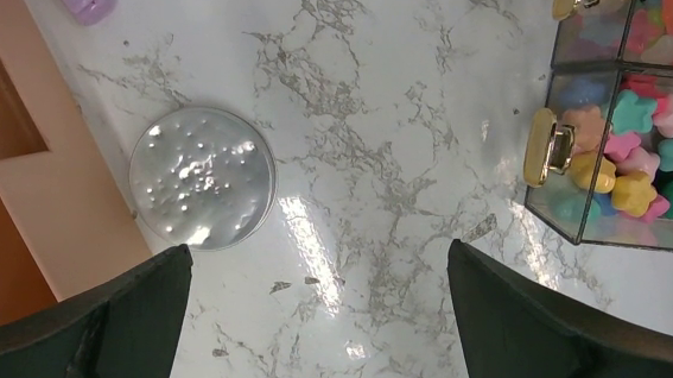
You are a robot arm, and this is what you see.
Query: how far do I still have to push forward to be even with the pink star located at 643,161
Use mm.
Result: 92 mm
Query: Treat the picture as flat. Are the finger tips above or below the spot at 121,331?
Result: above
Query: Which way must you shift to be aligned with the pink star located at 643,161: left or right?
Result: right
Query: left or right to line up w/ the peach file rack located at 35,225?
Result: left
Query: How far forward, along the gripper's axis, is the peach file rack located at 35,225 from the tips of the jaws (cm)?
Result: 4.1 cm
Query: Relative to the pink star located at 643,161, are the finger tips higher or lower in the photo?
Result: lower
